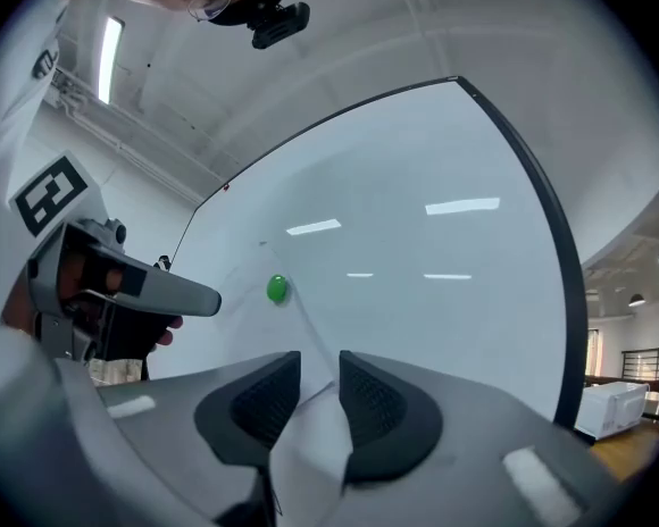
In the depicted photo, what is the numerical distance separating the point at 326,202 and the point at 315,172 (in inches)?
3.28

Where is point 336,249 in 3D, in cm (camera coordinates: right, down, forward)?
(0.7, -1.4, 16.8)

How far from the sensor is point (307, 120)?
77.22 inches

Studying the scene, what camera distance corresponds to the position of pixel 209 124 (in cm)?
188.7

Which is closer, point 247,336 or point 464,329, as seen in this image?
point 464,329

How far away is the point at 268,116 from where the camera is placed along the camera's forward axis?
1.90m

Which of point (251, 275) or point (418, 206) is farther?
point (251, 275)

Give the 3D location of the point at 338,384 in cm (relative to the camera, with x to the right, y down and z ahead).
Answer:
(0.8, 9.3, 11.6)

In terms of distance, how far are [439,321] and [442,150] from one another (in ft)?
0.57

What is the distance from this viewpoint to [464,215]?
11.8 centimetres

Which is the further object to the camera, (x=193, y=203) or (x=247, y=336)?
(x=193, y=203)

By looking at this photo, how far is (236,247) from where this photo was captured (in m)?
0.29

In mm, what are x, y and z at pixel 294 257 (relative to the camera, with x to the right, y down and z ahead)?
(-40, -7, 194)

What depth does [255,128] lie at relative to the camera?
2.09 meters

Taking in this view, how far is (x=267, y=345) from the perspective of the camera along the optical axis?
16.4 centimetres

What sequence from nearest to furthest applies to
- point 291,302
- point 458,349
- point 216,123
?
point 458,349 < point 291,302 < point 216,123

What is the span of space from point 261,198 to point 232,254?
0.13 meters

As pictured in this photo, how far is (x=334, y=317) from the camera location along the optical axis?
0.462ft

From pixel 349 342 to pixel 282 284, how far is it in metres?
0.09

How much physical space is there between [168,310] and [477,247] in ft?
0.72

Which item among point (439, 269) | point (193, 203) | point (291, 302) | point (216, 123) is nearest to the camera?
point (439, 269)

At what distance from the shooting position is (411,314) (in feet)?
0.37

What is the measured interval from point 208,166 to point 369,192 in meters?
3.55
